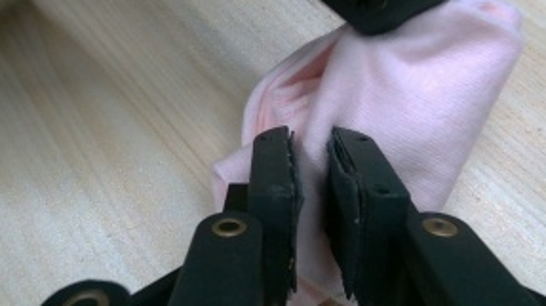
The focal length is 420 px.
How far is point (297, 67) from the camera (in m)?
0.10
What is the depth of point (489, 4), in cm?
8.9
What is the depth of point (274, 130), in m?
0.10
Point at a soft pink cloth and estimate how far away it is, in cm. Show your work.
Location: (404, 86)
Endpoints: (304, 47), (443, 207)
Size in the image = sqrt((443 - 304)**2 + (207 - 47)**2) = 212 px
Actual size ~ 4.9 cm
Depth = focal length * actual size / size in the image = 420 * 4.9 / 212 = 9.7 cm
